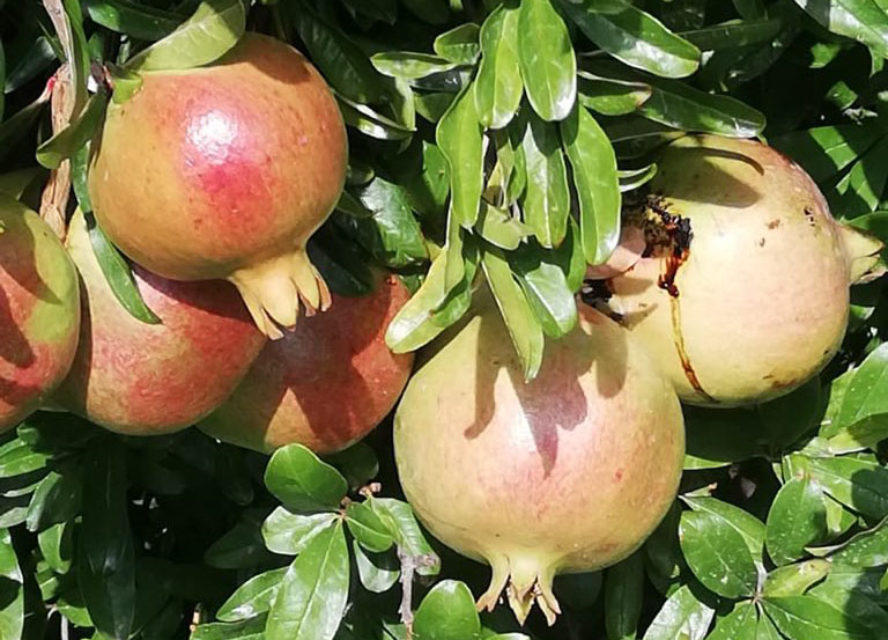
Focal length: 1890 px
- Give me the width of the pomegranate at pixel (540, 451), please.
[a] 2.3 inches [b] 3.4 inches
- [b] 3.4 inches
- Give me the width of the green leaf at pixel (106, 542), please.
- 0.8 inches.
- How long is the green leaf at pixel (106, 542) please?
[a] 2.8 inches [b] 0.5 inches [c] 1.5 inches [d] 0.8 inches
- [a] 2.8 inches
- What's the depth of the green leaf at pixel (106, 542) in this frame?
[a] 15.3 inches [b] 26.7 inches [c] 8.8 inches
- [b] 26.7 inches
